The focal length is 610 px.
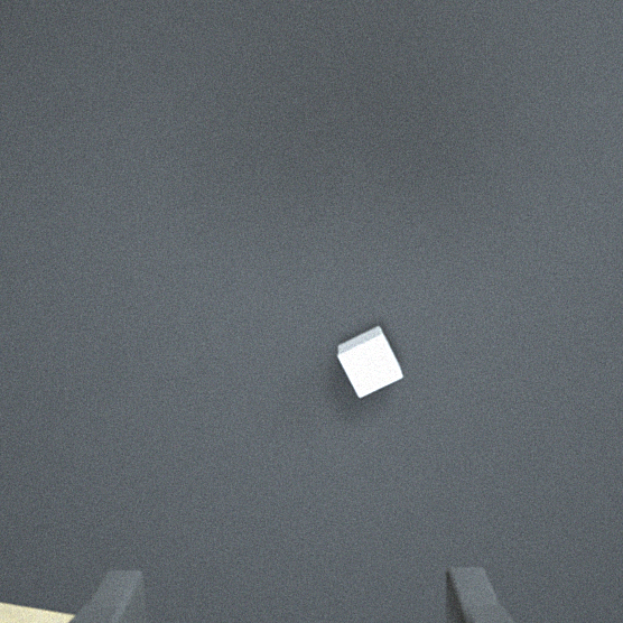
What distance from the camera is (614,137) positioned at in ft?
1.42

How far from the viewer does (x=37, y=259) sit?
47.4 cm

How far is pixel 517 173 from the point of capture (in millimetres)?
441

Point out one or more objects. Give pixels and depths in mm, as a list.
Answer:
- block (369, 362): 438 mm

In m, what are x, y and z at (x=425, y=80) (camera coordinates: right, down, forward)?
(0.081, -0.165, 0.433)

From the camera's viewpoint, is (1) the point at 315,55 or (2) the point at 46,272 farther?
(2) the point at 46,272

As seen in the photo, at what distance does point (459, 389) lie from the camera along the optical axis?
473 millimetres

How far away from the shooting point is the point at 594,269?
1.477 feet

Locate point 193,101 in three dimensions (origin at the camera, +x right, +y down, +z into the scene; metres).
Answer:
(-0.086, -0.154, 0.446)

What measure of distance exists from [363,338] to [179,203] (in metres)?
0.17

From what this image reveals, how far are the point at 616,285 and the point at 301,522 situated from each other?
308 millimetres

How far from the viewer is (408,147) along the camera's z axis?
1.452 ft

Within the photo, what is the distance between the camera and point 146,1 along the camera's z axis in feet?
1.43

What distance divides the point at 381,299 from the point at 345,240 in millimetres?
53

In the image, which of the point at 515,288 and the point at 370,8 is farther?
the point at 515,288

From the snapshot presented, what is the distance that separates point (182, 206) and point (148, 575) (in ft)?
1.02

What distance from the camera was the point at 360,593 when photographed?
1.672ft
